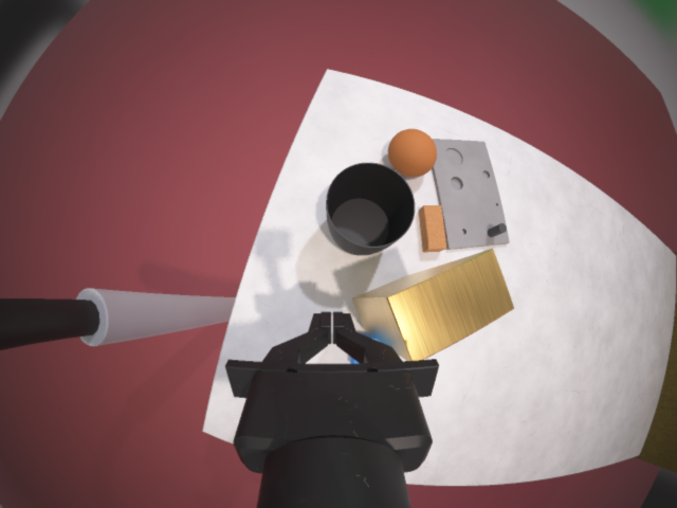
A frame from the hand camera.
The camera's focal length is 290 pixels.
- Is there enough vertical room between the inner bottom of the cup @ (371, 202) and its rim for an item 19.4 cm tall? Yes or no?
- No
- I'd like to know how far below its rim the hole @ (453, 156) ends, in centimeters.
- 0.4 cm
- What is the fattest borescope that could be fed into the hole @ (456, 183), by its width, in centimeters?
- 2.1 cm
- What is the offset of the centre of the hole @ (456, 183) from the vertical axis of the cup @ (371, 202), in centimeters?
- 16.0 cm
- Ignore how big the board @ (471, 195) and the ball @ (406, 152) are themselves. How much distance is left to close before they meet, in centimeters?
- 1.3 cm
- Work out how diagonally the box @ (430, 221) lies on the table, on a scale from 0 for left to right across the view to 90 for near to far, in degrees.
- 87 deg
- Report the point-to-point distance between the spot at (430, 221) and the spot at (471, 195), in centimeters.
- 9.1 cm
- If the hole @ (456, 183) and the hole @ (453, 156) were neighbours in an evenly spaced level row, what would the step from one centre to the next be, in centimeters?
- 4.4 cm
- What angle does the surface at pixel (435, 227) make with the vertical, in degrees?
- 90 deg
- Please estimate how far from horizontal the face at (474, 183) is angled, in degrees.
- 0 deg
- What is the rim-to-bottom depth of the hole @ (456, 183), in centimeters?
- 0.7 cm
